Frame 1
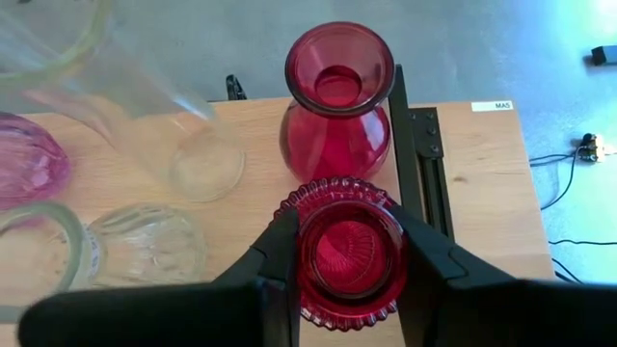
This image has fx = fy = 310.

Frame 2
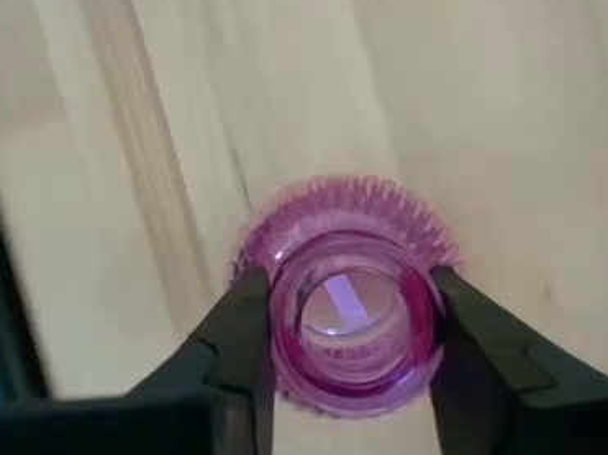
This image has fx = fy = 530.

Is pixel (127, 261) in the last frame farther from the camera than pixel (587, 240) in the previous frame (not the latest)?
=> Nope
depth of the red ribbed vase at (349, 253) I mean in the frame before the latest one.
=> Around 8.6 cm
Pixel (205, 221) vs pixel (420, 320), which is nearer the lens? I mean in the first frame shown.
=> Pixel (420, 320)
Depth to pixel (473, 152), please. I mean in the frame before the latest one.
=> Around 36.3 cm
